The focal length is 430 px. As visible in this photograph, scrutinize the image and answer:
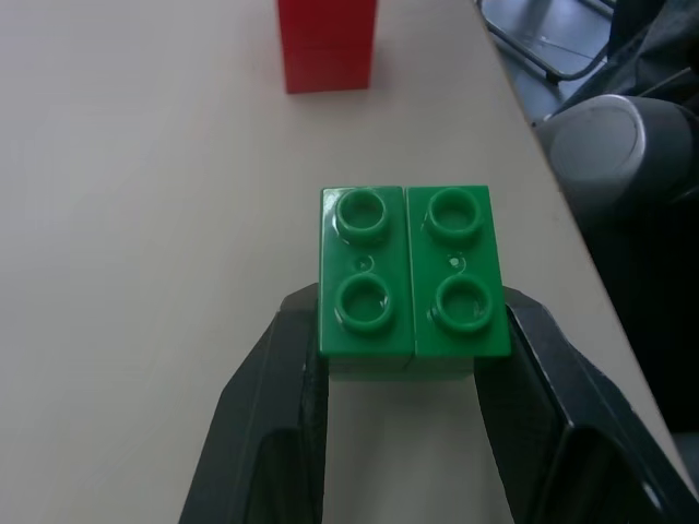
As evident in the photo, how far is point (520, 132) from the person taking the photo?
0.491 ft

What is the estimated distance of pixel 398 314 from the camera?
0.243ft

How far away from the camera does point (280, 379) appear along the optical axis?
0.065m

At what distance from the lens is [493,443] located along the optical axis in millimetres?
84

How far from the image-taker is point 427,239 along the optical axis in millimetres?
80

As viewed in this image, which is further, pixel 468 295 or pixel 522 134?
pixel 522 134

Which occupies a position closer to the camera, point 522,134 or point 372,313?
point 372,313

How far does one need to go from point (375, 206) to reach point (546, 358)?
40 millimetres

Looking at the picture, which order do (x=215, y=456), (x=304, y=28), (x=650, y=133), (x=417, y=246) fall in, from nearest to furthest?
(x=215, y=456), (x=417, y=246), (x=304, y=28), (x=650, y=133)

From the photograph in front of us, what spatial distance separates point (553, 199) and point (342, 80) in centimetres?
8.1

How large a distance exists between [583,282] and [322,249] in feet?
0.272

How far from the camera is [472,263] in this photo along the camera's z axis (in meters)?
0.079

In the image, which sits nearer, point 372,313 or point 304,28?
point 372,313

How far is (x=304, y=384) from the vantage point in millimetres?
65

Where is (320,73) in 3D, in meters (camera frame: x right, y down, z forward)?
(-0.010, -0.065, 0.145)

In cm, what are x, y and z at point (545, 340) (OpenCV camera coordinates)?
(3.3, 1.3, 7.1)

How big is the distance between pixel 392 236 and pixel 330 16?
86 mm

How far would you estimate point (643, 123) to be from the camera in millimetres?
276

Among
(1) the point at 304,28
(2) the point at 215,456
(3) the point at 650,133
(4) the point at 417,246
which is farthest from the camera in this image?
(3) the point at 650,133

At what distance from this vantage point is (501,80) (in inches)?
6.38

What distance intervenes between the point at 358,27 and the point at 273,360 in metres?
0.110

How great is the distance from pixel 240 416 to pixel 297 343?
15 millimetres

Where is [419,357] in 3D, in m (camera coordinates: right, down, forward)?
(0.012, 0.016, 0.073)
